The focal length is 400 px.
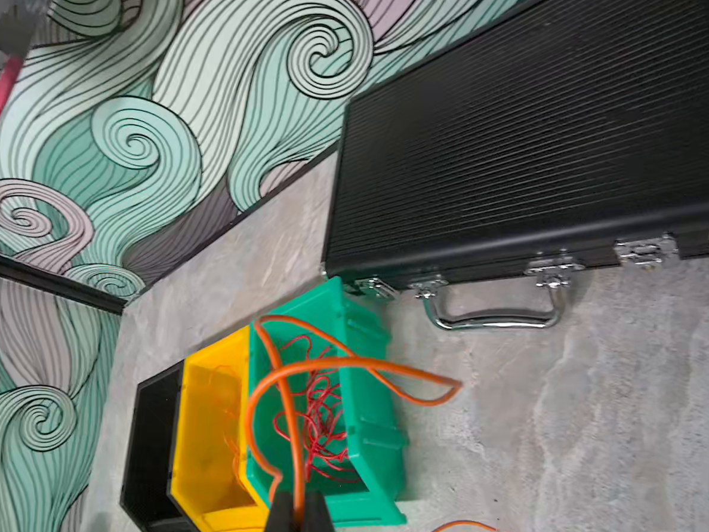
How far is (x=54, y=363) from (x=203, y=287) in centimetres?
40.7

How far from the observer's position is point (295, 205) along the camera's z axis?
1.872ft

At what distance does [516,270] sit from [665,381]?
4.08 inches

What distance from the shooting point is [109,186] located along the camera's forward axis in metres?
0.620

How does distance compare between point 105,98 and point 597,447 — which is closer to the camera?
point 597,447

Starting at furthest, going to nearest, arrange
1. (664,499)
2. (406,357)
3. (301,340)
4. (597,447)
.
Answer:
(301,340) > (406,357) > (597,447) > (664,499)

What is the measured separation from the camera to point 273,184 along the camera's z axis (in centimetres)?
65.7

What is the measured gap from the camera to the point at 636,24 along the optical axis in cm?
29.2

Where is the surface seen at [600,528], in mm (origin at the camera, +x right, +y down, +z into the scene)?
(144, 148, 260)

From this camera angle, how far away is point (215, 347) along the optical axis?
1.419ft

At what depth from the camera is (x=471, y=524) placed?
0.297 meters

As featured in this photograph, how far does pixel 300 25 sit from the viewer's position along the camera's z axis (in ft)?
1.551

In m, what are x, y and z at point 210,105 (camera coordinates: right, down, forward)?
(-0.200, -0.205, 0.535)

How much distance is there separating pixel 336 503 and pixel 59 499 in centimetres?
69.2

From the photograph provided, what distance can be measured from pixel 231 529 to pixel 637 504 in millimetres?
333

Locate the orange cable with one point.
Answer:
[327, 363]

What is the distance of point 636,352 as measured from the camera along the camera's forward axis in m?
0.283

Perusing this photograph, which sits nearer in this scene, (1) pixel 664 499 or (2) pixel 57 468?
(1) pixel 664 499
